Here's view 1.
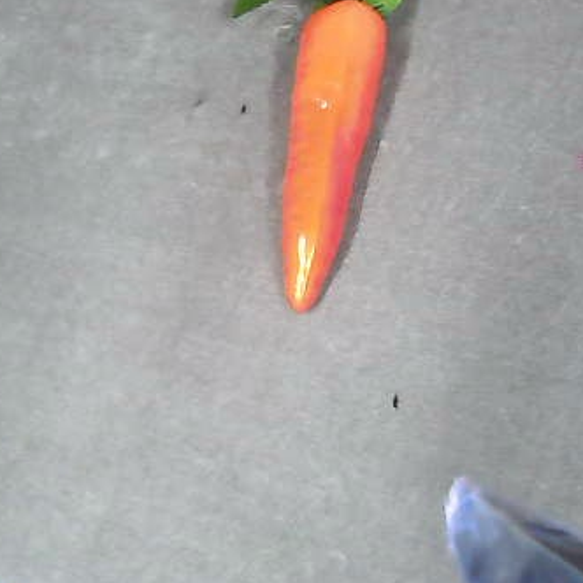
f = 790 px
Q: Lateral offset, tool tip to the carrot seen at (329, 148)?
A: It comes to 6.3 centimeters to the right.
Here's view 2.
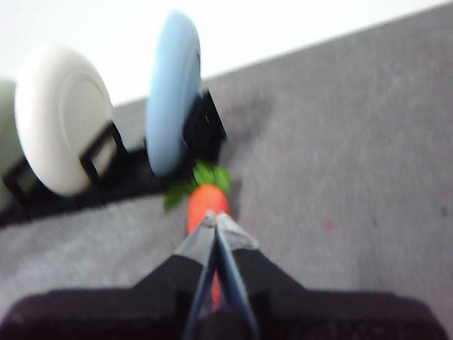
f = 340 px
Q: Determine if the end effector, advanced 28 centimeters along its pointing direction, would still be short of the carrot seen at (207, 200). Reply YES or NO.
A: NO
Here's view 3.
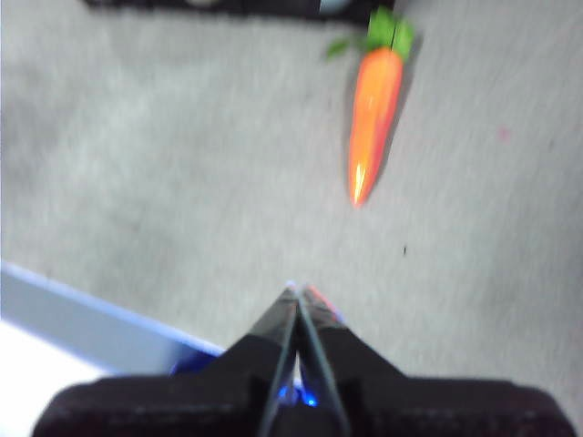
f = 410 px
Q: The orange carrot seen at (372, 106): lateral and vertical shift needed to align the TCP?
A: Move 6.4 centimeters to the right and 3.4 centimeters up.
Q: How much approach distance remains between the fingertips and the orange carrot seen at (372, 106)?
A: 24.7 centimeters from the fingertips.
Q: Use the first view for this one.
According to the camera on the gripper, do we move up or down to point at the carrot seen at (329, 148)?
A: Head up to aim at the carrot seen at (329, 148).
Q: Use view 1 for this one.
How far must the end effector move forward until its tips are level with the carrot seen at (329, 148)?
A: 23.3 centimeters more.
